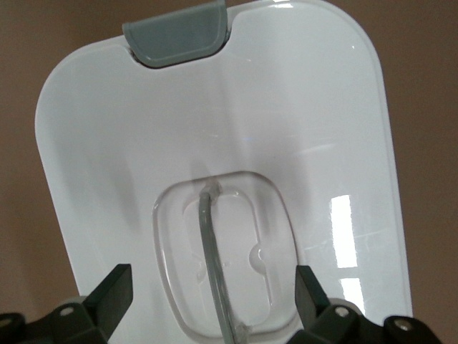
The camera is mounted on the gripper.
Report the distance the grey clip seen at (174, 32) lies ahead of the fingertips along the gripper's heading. 1.4 cm
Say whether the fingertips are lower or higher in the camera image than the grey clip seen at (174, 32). lower
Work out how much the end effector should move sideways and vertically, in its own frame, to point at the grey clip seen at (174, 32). 2.4 cm left; 14.7 cm up
